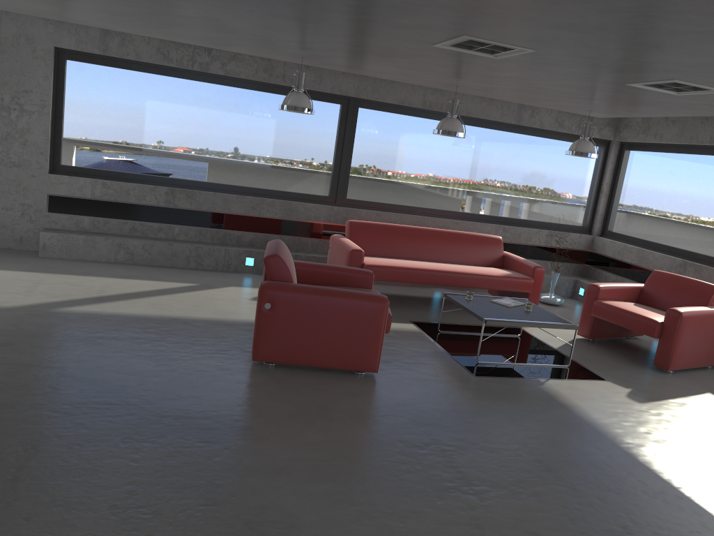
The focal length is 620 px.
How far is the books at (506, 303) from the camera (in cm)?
654.2
